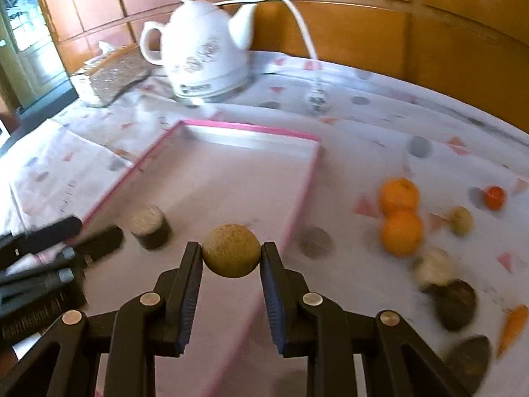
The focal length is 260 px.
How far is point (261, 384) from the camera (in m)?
0.134
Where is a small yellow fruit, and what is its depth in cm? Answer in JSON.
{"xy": [232, 251], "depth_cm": 10.7}
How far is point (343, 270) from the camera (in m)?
0.186
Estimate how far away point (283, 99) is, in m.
0.392
